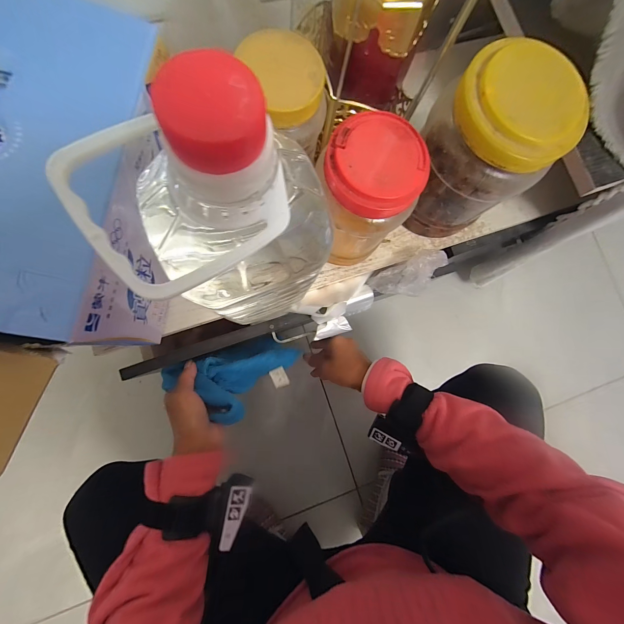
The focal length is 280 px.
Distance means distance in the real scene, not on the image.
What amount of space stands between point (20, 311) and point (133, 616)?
264 millimetres

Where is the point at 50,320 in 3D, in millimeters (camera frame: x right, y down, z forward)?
(-179, 6, 189)

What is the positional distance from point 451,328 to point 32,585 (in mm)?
1031

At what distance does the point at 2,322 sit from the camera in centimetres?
17.6

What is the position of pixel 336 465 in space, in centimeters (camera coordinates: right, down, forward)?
(5.4, 33.6, 60.5)

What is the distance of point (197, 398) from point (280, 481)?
38.7 cm

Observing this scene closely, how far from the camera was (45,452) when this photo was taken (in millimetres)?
565

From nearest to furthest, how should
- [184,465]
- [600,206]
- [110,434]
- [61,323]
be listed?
[61,323]
[184,465]
[600,206]
[110,434]

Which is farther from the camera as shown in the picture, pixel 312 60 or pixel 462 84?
pixel 462 84

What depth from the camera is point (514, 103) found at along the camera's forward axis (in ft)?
0.751

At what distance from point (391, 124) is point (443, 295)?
1.727 feet

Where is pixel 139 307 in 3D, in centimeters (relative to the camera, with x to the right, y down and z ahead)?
(-17.5, -0.4, 27.9)

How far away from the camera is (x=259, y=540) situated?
37.1 centimetres

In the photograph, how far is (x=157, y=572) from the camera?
0.253 metres

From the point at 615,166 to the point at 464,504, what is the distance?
45.1 cm

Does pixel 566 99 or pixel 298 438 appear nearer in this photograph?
pixel 566 99

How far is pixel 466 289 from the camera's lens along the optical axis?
681 millimetres

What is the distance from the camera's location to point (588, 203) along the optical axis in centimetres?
35.0

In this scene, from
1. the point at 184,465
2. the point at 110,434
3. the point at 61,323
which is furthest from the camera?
the point at 110,434

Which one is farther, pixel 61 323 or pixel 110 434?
pixel 110 434

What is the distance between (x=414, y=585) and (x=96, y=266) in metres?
0.355

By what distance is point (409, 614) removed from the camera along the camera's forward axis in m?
0.199

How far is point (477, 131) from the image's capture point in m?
0.238
